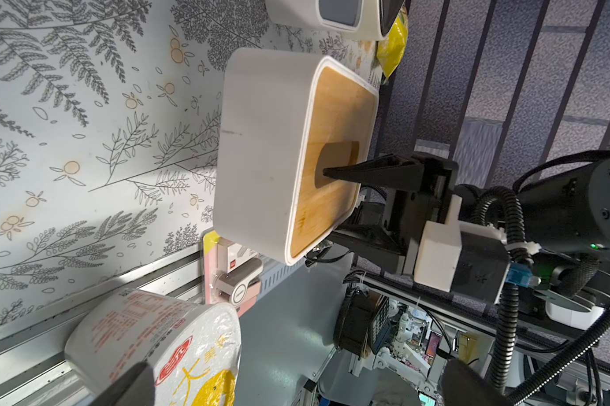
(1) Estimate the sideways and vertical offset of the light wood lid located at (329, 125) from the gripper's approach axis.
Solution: right by 2.4 cm / up by 4.2 cm
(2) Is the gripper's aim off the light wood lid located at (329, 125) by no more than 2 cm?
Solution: no
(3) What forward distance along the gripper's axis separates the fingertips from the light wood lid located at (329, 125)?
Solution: roughly 14.3 cm
